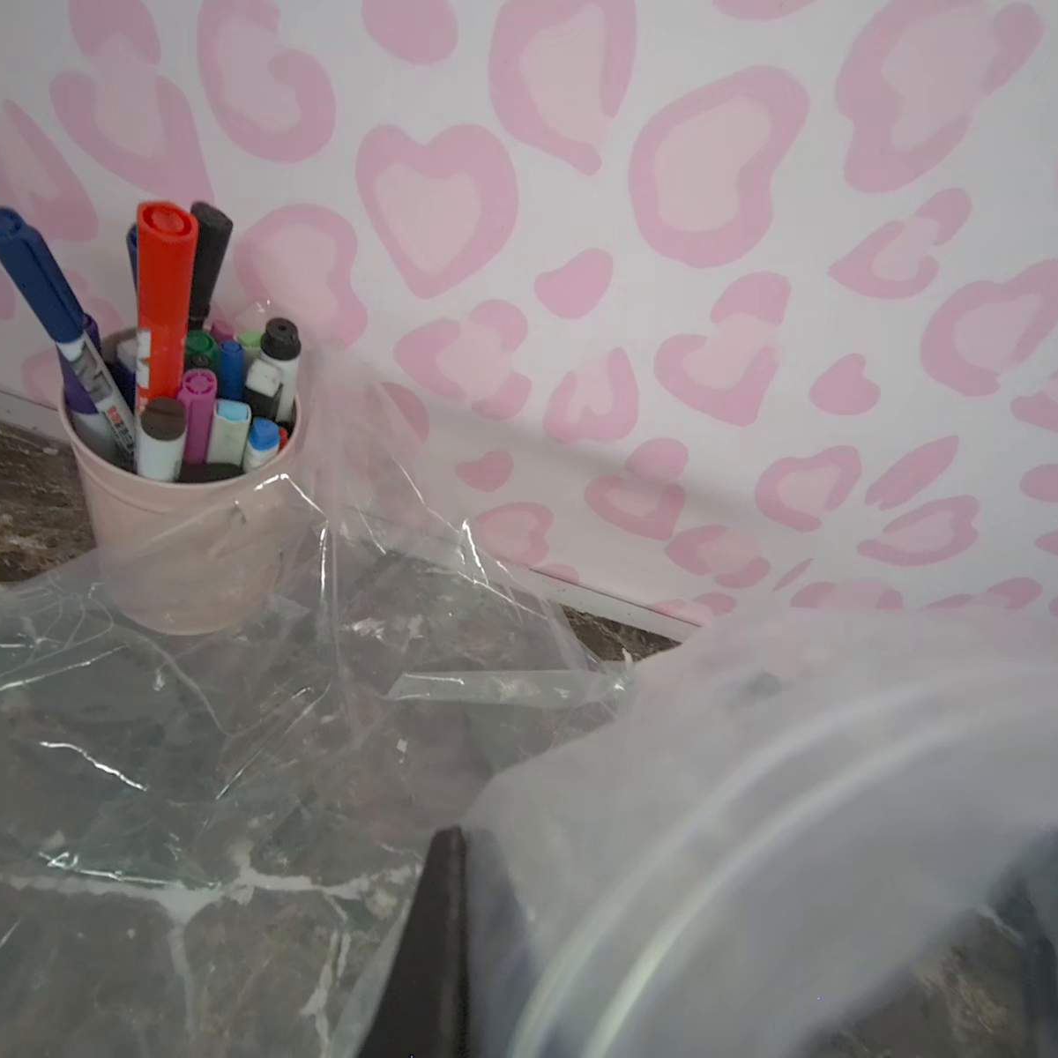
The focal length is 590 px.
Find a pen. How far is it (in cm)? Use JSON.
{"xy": [165, 222], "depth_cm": 17.2}
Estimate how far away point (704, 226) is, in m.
0.270
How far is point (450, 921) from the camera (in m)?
0.073
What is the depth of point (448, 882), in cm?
8.0
